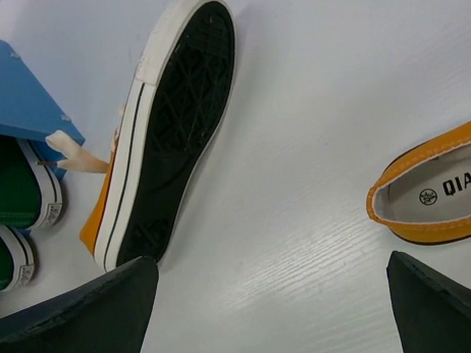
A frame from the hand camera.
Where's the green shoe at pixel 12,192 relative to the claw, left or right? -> left
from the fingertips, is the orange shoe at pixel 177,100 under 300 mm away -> yep
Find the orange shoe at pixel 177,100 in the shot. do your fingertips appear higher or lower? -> lower
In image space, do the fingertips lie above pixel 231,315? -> yep
